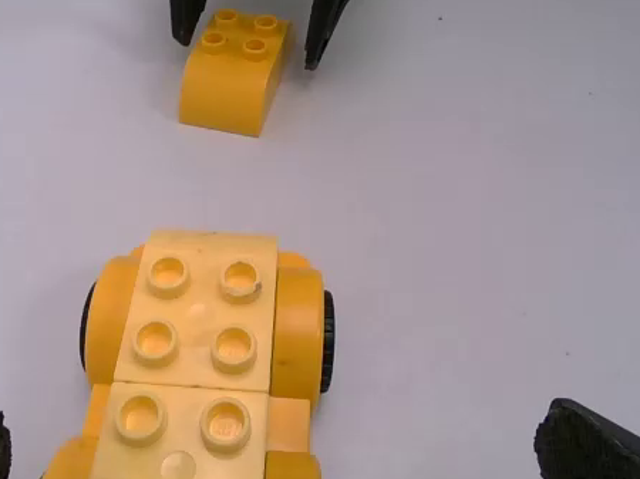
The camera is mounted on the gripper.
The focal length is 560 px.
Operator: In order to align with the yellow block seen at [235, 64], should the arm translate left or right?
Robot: left
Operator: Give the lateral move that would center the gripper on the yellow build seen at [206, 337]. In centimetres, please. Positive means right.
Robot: -1.3
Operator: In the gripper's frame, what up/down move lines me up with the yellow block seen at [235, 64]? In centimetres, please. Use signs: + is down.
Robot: -3.8
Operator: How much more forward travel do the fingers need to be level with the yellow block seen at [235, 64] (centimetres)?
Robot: 13.7
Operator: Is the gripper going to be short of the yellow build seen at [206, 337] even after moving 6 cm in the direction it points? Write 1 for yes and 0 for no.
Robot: 0
